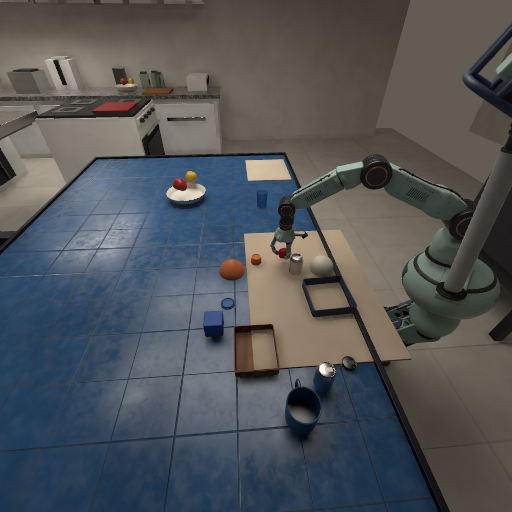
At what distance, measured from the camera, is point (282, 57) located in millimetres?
4458

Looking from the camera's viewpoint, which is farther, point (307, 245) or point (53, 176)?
point (53, 176)

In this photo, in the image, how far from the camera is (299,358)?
94.1 centimetres

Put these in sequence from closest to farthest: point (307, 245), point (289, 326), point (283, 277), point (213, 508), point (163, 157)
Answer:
point (213, 508) < point (289, 326) < point (283, 277) < point (307, 245) < point (163, 157)

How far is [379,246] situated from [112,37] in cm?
498.4

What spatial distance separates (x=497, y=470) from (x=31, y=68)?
21.800ft

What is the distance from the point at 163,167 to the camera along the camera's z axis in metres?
2.259

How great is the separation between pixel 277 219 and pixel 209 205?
18.60 inches

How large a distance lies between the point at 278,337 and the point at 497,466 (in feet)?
4.548

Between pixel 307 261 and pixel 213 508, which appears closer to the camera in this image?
pixel 213 508

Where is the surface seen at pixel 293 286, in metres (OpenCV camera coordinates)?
(0.169, 0.138, 1.205)

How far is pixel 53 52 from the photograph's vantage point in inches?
165.08

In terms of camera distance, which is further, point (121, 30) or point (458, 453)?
point (121, 30)

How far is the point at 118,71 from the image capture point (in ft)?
14.205

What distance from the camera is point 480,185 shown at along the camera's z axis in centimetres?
375.6

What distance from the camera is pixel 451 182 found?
150.68 inches

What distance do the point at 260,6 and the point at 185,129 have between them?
6.952 ft

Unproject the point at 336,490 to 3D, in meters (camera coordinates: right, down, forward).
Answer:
(0.204, 0.595, 0.678)

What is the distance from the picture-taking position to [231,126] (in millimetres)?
5084

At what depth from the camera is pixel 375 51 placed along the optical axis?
4.503m

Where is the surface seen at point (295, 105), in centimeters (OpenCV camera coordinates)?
(73.0, -278.0, 493.7)

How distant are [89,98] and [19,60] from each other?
1.489 meters

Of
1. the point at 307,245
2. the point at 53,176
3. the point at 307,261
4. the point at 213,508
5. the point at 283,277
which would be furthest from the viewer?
the point at 53,176
